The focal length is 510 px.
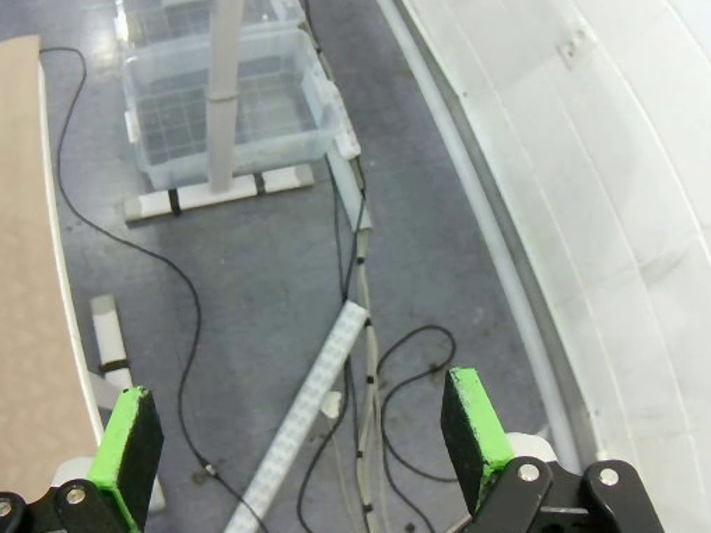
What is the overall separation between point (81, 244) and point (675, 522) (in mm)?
1644

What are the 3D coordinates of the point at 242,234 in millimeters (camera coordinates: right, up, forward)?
(-287, 82, 1278)

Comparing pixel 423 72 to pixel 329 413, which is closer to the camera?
pixel 329 413

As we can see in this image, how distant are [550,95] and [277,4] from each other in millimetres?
886

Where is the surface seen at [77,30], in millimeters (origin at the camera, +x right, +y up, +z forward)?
(-889, 771, 1352)

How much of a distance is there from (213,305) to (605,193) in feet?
3.16

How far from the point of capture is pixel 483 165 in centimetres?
146.4

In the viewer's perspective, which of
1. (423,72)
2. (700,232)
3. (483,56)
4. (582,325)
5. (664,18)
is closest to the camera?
(664,18)

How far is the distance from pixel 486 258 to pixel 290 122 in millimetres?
678

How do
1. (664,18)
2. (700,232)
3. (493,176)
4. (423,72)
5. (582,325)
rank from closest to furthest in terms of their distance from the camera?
1. (664,18)
2. (700,232)
3. (582,325)
4. (493,176)
5. (423,72)

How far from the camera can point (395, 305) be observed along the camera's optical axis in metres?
1.31

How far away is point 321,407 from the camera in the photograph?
1181 mm

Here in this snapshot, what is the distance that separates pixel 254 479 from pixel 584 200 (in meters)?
1.01

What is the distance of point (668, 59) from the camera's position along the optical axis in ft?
2.60

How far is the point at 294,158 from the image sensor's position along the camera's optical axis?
52.50 inches

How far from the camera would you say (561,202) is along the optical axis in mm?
1212

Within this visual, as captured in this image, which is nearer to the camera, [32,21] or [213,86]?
[213,86]

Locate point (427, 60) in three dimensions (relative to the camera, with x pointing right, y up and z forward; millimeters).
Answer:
(243, 673, 1573)

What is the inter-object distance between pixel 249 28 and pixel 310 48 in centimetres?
18.5

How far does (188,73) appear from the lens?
130.2cm

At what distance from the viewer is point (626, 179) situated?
3.262ft

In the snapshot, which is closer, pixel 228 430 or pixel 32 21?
pixel 228 430

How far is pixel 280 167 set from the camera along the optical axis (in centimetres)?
134.1
